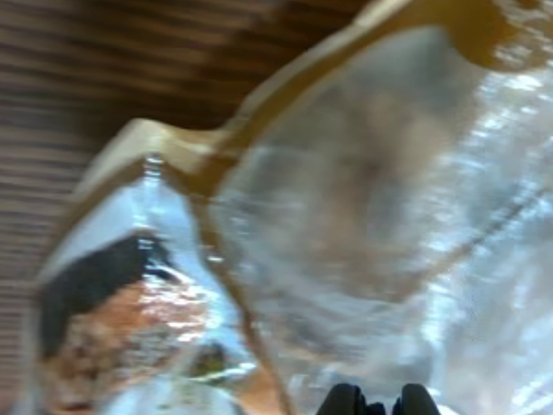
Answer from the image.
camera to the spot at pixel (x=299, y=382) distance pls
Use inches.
4.7 in.
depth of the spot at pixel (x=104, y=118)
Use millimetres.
121 mm.
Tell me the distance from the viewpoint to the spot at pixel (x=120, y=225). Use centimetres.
10.5 cm.
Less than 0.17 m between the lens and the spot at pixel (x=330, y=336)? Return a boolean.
True
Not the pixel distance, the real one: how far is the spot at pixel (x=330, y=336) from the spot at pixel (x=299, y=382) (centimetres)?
1.2 cm.
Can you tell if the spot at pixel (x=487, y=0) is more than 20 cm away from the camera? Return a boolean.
False
